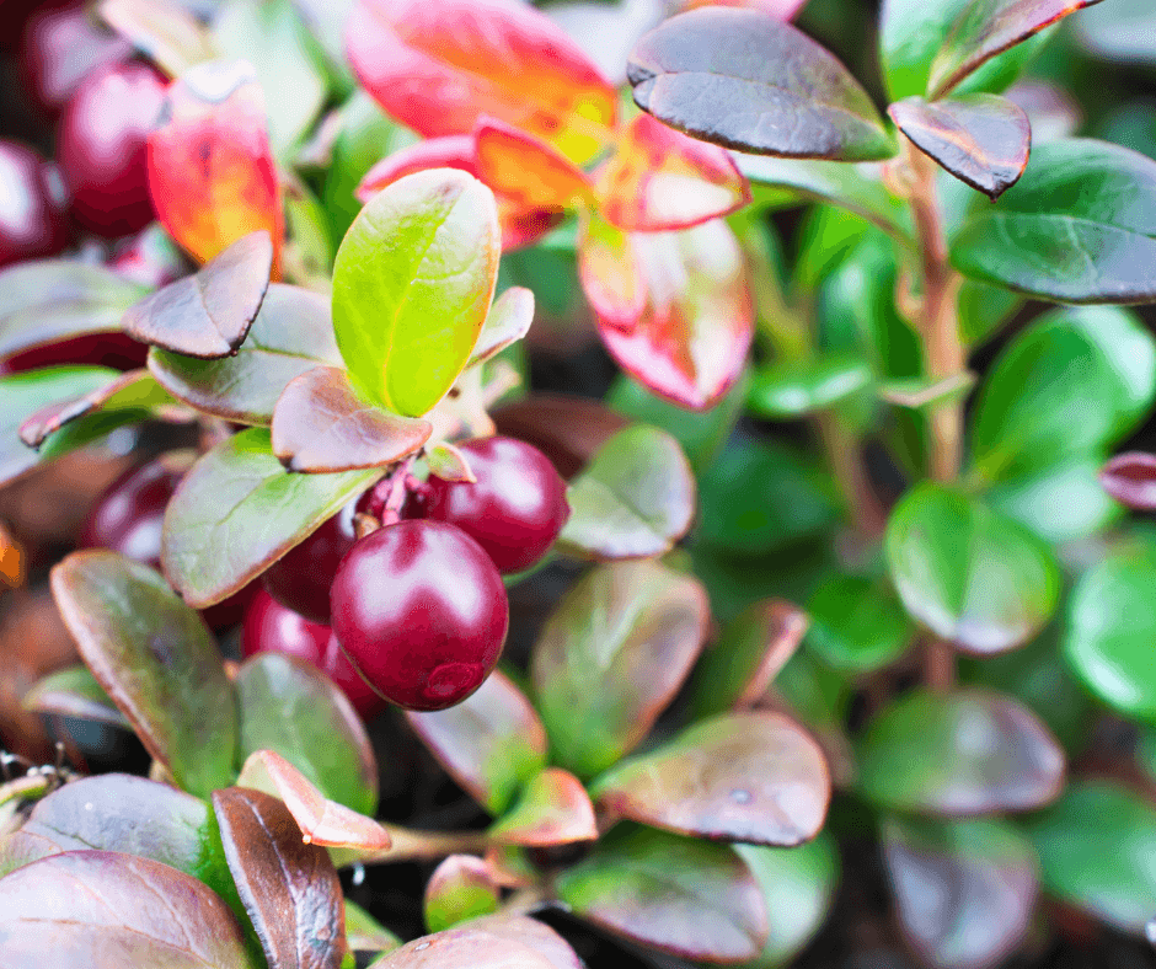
Question: Measure the straight-line distance from the green leaf at <153, 663> to the glossy leaf at <755, 89>. Use cm. Round it.
Answer: That's roughly 4cm.

Question: Between the cranberry at <419, 613> and the orange-tinted leaf at <215, 161>, what's the distance, in cm? Round it.
Answer: ~3cm

